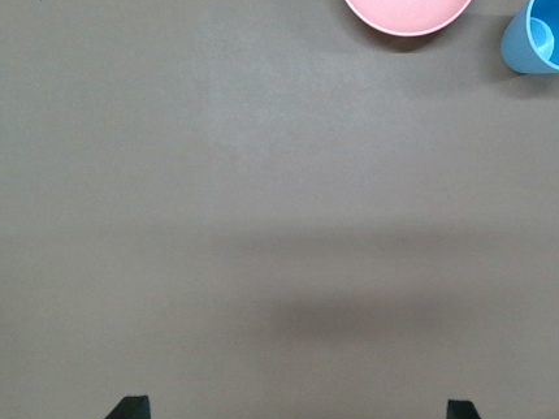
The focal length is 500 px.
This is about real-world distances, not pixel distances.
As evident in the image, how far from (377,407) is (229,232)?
259 mm

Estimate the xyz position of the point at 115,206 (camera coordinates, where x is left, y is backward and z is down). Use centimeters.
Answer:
(17.3, -55.8, -0.3)

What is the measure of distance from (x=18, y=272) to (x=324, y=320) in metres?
0.338

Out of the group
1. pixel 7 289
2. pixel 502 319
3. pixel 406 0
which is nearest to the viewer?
pixel 406 0

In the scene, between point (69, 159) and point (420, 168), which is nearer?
point (420, 168)

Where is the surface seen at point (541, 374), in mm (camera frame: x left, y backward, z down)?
(-295, -530, 186)

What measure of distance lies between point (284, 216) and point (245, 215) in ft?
0.136

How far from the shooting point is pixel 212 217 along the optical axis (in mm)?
547

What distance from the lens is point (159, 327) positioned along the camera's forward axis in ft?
1.868

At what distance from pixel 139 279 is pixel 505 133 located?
0.420 meters

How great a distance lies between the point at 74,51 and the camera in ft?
1.778

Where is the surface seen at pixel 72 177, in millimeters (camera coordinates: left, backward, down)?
(217, -559, -33)

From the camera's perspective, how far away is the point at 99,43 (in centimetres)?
53.8

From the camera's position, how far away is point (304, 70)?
0.519 meters

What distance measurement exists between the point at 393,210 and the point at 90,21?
364 millimetres

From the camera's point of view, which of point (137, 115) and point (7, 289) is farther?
point (7, 289)

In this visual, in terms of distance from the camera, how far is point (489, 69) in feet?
1.637

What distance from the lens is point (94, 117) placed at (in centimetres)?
54.8

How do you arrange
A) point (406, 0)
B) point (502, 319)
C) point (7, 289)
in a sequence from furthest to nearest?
point (7, 289) > point (502, 319) > point (406, 0)

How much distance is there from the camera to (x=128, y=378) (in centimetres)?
58.1

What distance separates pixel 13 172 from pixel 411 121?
42.2cm

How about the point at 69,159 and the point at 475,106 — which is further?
the point at 69,159

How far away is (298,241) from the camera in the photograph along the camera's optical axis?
0.541 m
